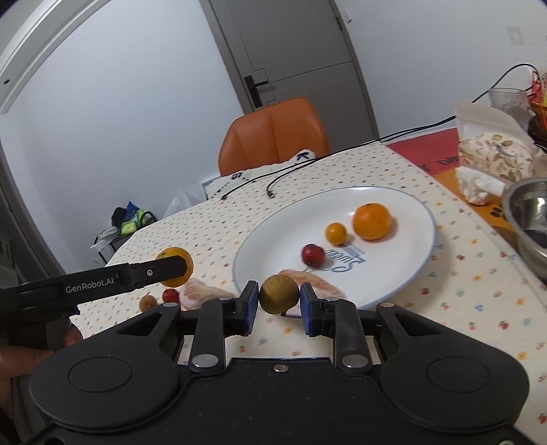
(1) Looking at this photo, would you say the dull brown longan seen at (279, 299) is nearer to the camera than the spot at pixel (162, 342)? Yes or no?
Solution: No.
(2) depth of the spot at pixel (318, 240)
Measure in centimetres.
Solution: About 30.5 cm.
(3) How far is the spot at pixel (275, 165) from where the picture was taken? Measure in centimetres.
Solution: About 94.1 cm.
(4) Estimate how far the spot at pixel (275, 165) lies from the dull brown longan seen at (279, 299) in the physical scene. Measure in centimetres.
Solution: About 85.8 cm.
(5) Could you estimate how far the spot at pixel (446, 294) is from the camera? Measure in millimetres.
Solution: About 177 mm.
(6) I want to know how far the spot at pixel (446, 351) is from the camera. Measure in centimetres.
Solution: About 5.3 cm.
